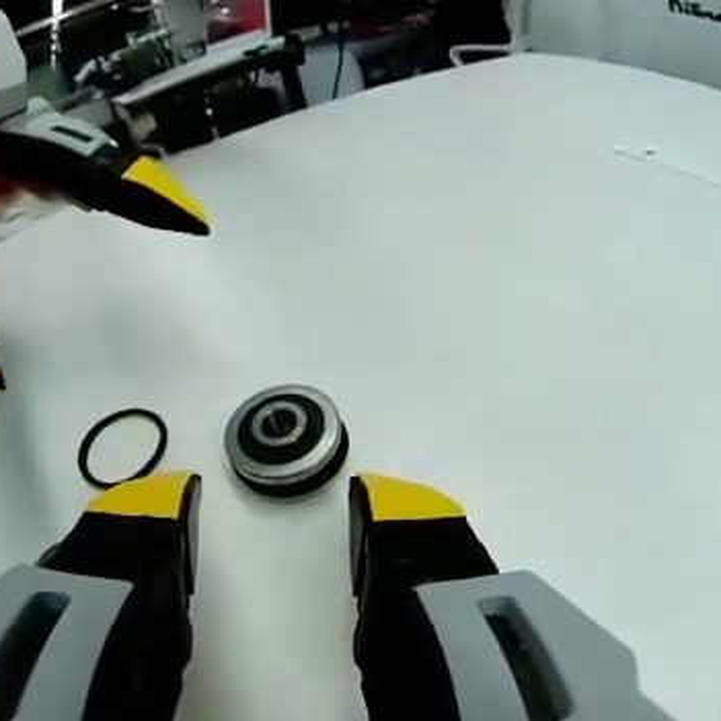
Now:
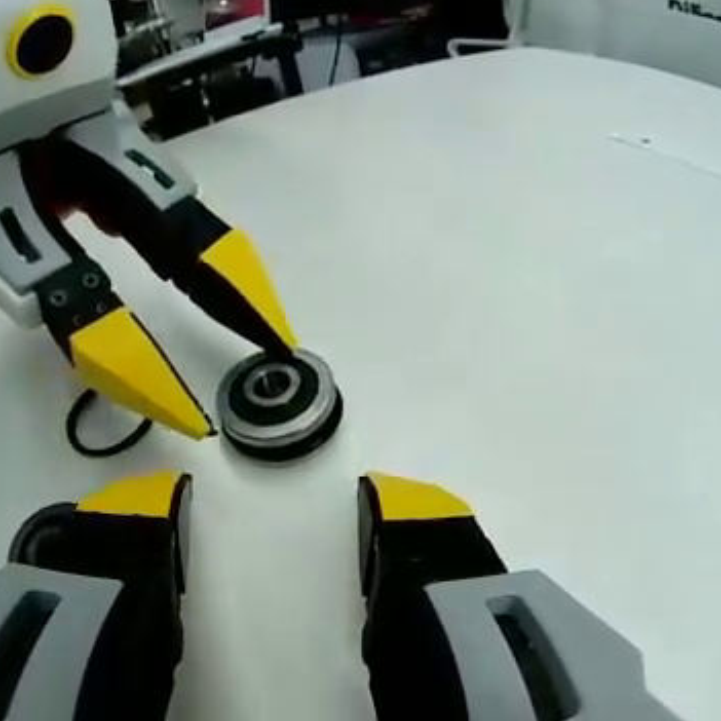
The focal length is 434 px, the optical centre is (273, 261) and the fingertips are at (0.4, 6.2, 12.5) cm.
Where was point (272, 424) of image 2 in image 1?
[279, 463]
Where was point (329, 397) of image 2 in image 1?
[335, 435]
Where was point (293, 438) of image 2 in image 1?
[300, 476]
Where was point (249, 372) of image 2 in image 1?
[257, 411]
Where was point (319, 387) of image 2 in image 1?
[325, 425]
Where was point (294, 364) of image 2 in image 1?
[300, 402]
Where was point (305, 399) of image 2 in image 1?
[311, 439]
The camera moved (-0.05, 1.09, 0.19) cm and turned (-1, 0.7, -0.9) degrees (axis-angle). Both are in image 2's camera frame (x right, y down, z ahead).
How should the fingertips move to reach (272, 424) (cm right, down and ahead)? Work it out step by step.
Match in image 1: (279, 463)
Lens distortion: too large to triangulate
Depth ≈ 13.1 cm
Right of the camera ≈ 0.0 cm
Down from the camera ≈ 5.2 cm
Offset = (right, down, depth) - fingertips = (0.0, 5.2, 13.1) - (0.4, 6.2, 12.5) = (-0.4, -1.0, 0.6) cm
Is that point where the fingertips would close? maybe
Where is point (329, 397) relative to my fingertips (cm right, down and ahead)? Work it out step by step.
Match in image 1: (335, 435)
Lens distortion: too large to triangulate
Depth ≈ 13.7 cm
Right of the camera ≈ 1.9 cm
Down from the camera ≈ 4.5 cm
Offset = (right, down, depth) - fingertips = (1.9, 4.5, 13.7) - (0.4, 6.2, 12.5) = (1.5, -1.7, 1.2) cm
Is that point where the fingertips would close? maybe
